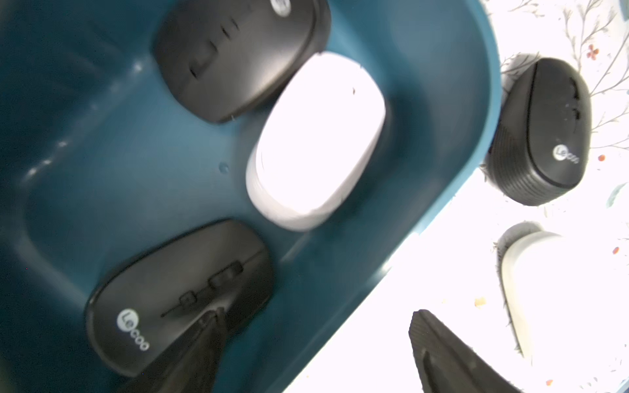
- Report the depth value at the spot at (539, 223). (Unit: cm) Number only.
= 17.6
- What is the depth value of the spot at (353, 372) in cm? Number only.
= 15.8
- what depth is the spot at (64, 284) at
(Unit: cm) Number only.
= 12.3
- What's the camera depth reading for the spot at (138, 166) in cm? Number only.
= 12.5
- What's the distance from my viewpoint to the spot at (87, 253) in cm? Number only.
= 12.4
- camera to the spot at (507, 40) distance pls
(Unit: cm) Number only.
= 16.0
